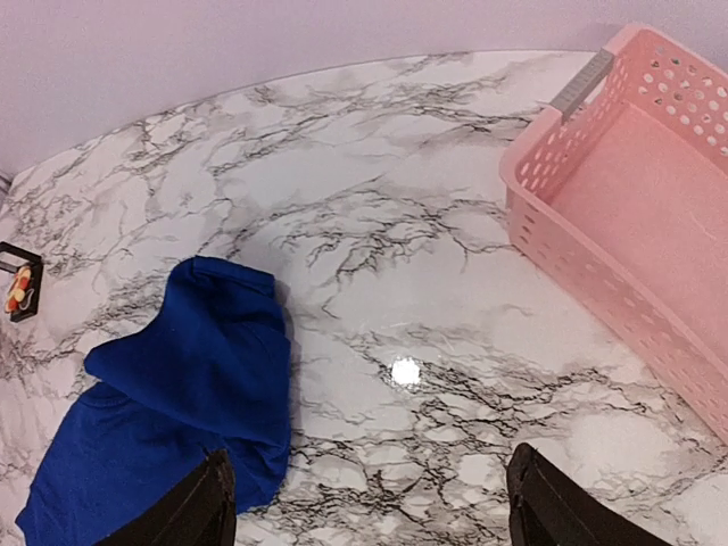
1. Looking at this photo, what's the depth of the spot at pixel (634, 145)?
25.8 centimeters
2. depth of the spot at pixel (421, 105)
32.3 centimeters
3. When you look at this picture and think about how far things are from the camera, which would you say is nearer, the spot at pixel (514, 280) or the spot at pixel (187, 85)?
the spot at pixel (514, 280)
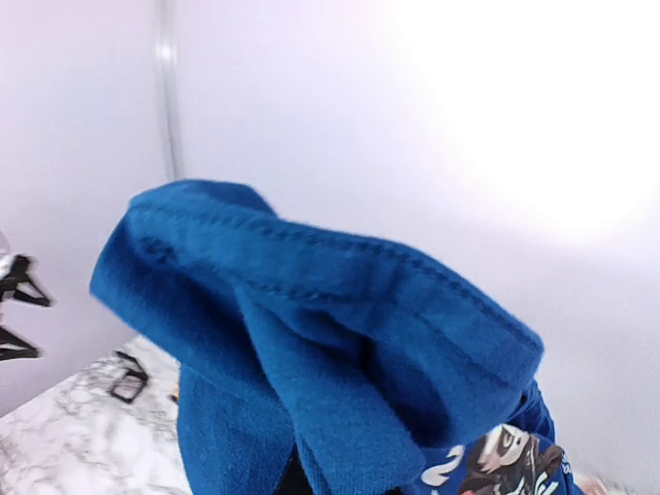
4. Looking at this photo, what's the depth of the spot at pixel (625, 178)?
28.2 centimeters
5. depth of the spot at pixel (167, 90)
68.8 centimeters
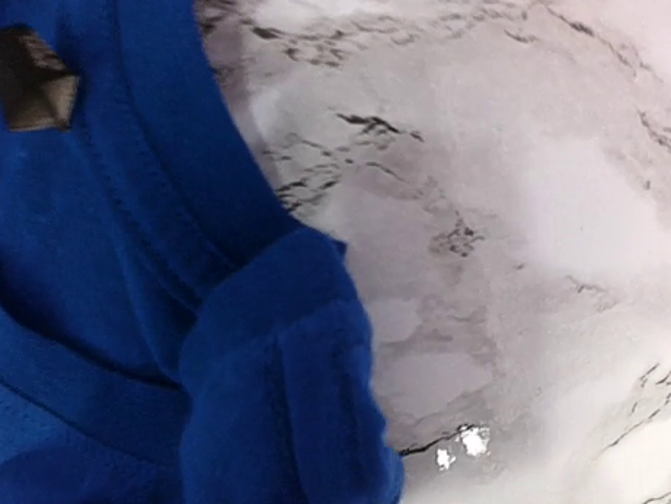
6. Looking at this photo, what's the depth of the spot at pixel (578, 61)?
9.7 centimeters
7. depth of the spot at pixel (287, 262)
9.0 centimeters
